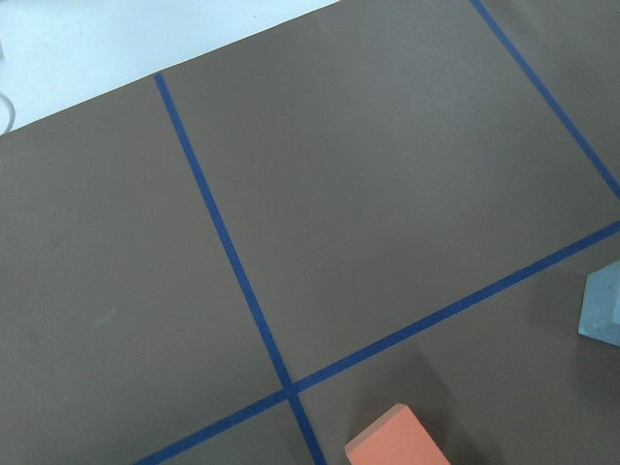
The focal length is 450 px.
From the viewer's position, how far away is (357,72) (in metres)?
0.538

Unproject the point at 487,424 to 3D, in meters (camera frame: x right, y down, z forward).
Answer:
(0.163, 0.175, 0.413)

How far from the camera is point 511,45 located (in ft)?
1.784

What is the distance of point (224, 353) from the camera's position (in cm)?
44.0

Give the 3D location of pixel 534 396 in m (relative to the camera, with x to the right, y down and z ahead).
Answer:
(0.209, 0.152, 0.419)

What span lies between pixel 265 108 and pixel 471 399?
0.378 meters

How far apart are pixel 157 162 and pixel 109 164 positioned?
54mm

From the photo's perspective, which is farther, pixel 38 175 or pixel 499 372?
pixel 38 175

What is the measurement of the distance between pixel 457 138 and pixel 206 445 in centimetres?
41.1

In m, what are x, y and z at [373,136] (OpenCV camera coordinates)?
(0.072, -0.112, 0.510)

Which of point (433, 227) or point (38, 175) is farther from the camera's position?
point (38, 175)

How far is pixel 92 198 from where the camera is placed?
0.496 m

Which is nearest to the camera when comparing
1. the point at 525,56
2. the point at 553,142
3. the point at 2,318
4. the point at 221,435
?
the point at 221,435

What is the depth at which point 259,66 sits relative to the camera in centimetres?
54.4

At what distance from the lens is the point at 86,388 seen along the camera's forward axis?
433 millimetres

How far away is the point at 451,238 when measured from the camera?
0.470 metres

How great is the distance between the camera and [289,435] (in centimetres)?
41.5

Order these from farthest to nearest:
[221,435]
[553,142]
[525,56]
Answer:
[525,56] → [553,142] → [221,435]

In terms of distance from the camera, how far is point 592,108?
51.3 cm

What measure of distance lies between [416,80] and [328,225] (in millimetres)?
208

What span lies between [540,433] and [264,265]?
30.2cm

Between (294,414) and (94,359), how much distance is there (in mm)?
203

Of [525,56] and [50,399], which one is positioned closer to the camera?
[50,399]
